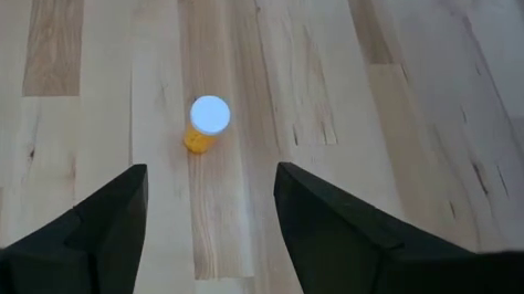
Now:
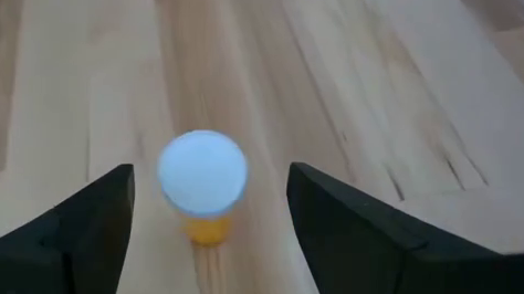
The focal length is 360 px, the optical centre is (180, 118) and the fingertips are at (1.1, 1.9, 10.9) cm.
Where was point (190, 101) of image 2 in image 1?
[195, 72]
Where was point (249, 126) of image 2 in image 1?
[226, 93]
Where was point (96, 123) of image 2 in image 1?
[137, 74]
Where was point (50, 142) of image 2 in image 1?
[107, 81]
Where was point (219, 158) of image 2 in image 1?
[220, 110]
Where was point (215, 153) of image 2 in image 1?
[218, 107]
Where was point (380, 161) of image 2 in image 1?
[291, 124]
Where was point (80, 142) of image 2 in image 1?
[126, 84]
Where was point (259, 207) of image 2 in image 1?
[227, 137]
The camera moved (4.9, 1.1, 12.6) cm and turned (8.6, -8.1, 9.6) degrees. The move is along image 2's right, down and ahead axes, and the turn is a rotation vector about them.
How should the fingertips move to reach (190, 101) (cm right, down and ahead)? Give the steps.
Same point in image 1: (195, 72)
Lens distortion: small
With the camera's turn undone = (195, 72) rotated by (-8.6, 8.1, -9.6) degrees = (243, 120)
Disparity in x = 243 - 190 = 53 px
Pixels from centre = 243 - 180 = 63 px
Depth = (focal length · move right - pixels from centre · move ahead) / disparity = (360 · 4.9 - 63 · 12.6) / 53 = (1764 - 793.8) / 53 = 970.2 / 53 = 18.3 cm
Right of the camera = (x - centre x) · depth / focal length = (190 - 180) · 18.3 / 360 = 0.5 cm
Down from the camera = (y - centre y) · depth / focal length = (101 - 118) · 18.3 / 360 = -0.9 cm
Offset = (right, down, depth) - fingertips = (0.5, -0.9, 18.3) - (1.1, 1.9, 10.9) = (-0.6, -2.8, 7.4) cm
Is that point where the fingertips would close? no
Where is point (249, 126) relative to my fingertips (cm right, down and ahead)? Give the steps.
Same point in image 1: (226, 93)
Lens distortion: small
With the camera's turn undone = (226, 93) rotated by (-8.6, 8.1, -9.6) degrees = (278, 135)
Disparity in x = 278 - 249 = 29 px
Pixels from centre = 278 - 180 = 98 px
Depth = (focal length · move right - pixels from centre · move ahead) / disparity = (360 · 4.9 - 98 · 12.6) / 29 = (1764 - 1234.8) / 29 = 529.2 / 29 = 18.2 cm
Right of the camera = (x - centre x) · depth / focal length = (249 - 180) · 18.2 / 360 = 3.5 cm
Down from the camera = (y - centre y) · depth / focal length = (126 - 118) · 18.2 / 360 = 0.4 cm
Offset = (right, down, depth) - fingertips = (3.5, 0.4, 18.2) - (1.1, 1.9, 10.9) = (2.4, -1.5, 7.3) cm
Is that point where the fingertips would close? no
